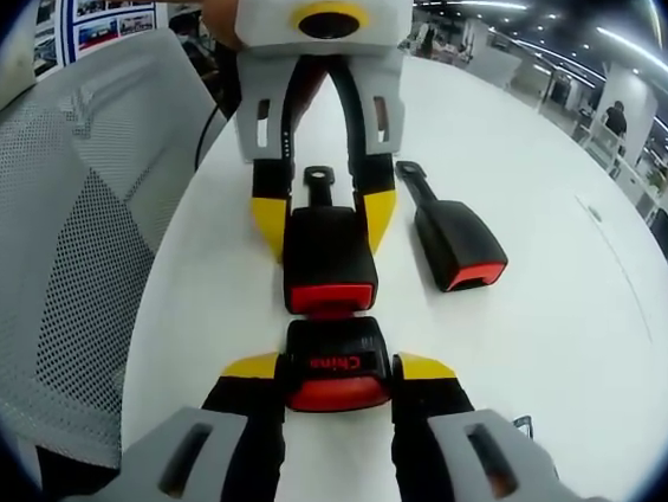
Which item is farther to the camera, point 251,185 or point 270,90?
point 251,185

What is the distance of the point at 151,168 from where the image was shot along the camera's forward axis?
0.695 feet

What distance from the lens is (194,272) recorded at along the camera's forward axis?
16.1 cm

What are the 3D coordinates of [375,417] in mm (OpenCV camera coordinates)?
(23, 89, 112)

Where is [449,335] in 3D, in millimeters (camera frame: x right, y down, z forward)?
(76, 55, 145)

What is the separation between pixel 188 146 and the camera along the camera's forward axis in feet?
0.88

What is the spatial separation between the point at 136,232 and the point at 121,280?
0.05 meters

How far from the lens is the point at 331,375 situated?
10.1 centimetres

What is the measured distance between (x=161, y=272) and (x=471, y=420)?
0.666ft

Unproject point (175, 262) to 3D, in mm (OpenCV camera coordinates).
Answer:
(-121, 8, 165)

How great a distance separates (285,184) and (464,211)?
0.13m

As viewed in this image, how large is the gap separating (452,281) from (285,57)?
0.526 ft

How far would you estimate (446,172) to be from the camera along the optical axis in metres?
0.26

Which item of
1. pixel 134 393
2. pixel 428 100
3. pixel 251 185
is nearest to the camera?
pixel 134 393

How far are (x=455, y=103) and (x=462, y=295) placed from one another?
0.47 m

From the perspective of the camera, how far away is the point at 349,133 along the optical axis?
13.7 cm

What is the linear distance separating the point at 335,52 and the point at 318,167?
0.450 feet

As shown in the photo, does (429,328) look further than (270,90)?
Yes

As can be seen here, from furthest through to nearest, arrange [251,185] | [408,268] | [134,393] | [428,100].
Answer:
[428,100], [251,185], [408,268], [134,393]

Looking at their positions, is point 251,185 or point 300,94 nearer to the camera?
point 300,94

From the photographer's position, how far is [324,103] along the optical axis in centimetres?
38.3

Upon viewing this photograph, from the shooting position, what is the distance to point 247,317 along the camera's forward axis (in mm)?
145

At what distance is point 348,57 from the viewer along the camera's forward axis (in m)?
0.10
